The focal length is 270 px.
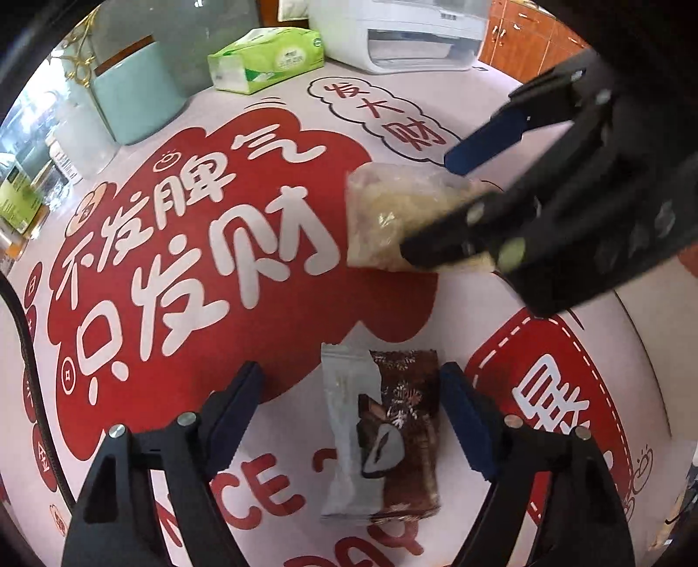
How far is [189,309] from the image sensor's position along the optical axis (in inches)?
5.00

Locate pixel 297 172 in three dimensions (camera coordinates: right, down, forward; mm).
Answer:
(-34, -83, 167)

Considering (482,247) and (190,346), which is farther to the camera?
(190,346)

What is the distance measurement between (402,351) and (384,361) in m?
0.010

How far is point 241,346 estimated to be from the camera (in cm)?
11.9

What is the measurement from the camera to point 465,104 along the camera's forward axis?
0.224m

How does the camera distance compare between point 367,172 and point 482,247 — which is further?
point 367,172

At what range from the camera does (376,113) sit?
0.664ft

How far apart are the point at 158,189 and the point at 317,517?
0.249 meters

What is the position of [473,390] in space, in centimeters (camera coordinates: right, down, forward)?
(4.6, 3.4, 8.7)

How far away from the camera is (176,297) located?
130 mm

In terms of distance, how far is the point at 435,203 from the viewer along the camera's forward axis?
0.117 m

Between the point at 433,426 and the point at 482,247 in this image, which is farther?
the point at 433,426

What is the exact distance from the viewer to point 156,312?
0.413ft

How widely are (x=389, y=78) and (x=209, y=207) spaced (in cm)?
26.6

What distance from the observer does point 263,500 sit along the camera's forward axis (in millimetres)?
90

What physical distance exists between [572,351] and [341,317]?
138mm

